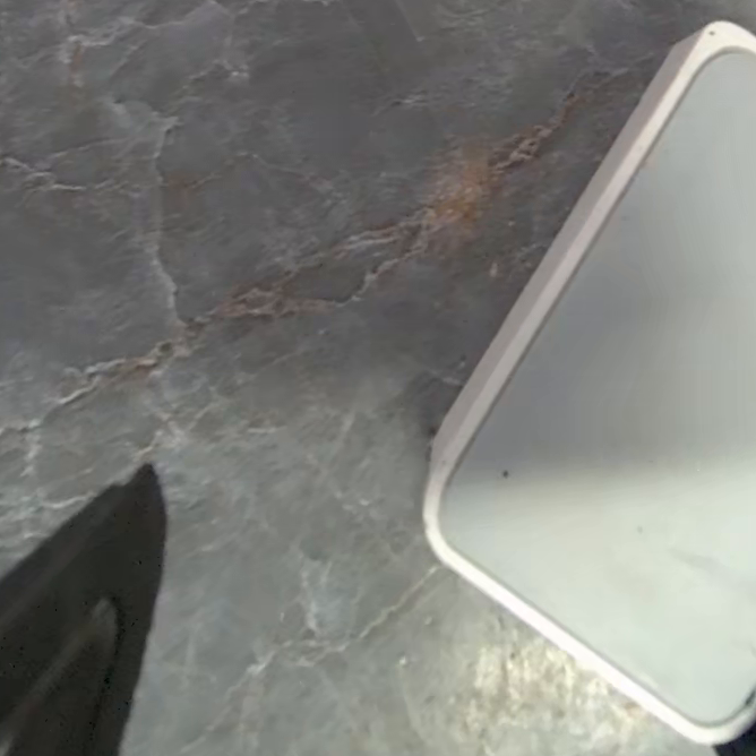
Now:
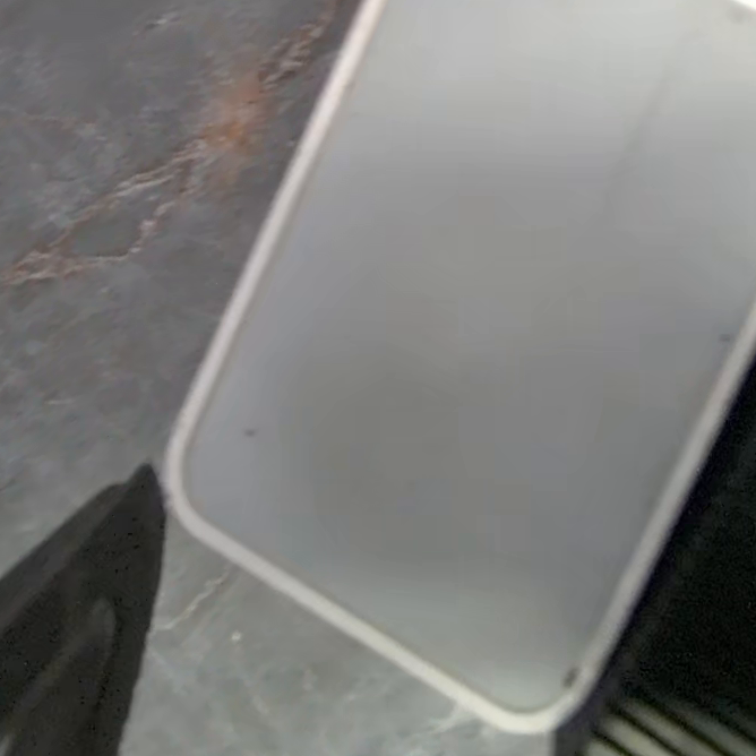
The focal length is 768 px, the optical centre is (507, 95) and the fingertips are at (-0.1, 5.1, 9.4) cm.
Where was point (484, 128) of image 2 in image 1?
[728, 244]
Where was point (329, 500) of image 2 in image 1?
[566, 538]
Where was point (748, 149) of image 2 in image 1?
out of view
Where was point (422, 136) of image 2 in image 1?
[678, 244]
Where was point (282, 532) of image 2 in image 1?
[521, 563]
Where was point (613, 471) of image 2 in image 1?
out of view
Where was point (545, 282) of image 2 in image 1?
out of view
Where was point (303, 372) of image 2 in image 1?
[557, 427]
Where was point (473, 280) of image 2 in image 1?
[706, 364]
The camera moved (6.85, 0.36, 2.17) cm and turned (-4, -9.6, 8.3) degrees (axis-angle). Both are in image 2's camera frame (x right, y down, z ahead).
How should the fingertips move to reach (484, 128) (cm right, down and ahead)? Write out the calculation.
Match in image 1: (728, 244)
Lens distortion: small
With the camera's turn undone = (728, 244) rotated by (4, 9.6, -8.3) degrees = (889, 152)
Shift in x = 889 − 484 = 405 px
Pixels from centre = 889 − 507 = 382 px
Depth = (focal length × move right − pixels from centre × move ahead) ÷ shift = (768 × 6.85 − 382 × 2.17) ÷ 405 = (5260.8 − 828.94) ÷ 405 = 4431.86 ÷ 405 = 10.9 cm
Right of the camera = (x − centre x) × depth ÷ focal length = (484 − 507) × 10.9 ÷ 768 = -0.3 cm
Down from the camera = (y − centre y) × depth ÷ focal length = (128 − 95) × 10.9 ÷ 768 = 0.5 cm
Offset = (right, down, depth) − fingertips = (-0.3, 0.5, 10.9) − (-0.1, 5.1, 9.4) = (-0.2, -4.6, 1.5) cm
Is that point where the fingertips would close? no
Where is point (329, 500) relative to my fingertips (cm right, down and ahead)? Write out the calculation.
Match in image 1: (566, 538)
Lens distortion: small
With the camera's turn undone = (566, 538) rotated by (4, 9.6, -8.3) degrees = (754, 461)
Shift in x = 754 − 329 = 425 px
Pixels from centre = 754 − 507 = 247 px
Depth = (focal length × move right − pixels from centre × move ahead) ÷ shift = (768 × 6.85 − 247 × 2.17) ÷ 425 = (5260.8 − 535.99) ÷ 425 = 4724.81 ÷ 425 = 11.1 cm
Right of the camera ≈ -2.6 cm
Down from the camera ≈ 5.5 cm
Offset = (right, down, depth) − fingertips = (-2.6, 5.5, 11.1) − (-0.1, 5.1, 9.4) = (-2.5, 0.4, 1.7) cm
Is that point where the fingertips would close? maybe
